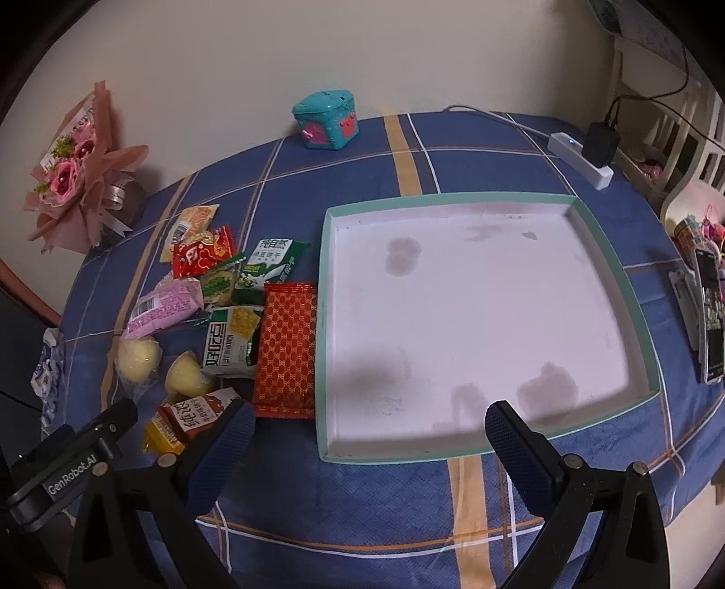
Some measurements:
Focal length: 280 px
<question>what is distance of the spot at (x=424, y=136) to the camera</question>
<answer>0.356 m.</answer>
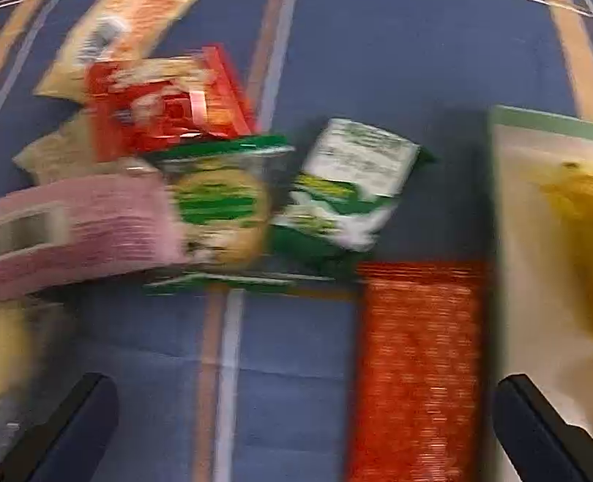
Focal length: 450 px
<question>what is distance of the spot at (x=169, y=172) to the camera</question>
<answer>0.208 m.</answer>
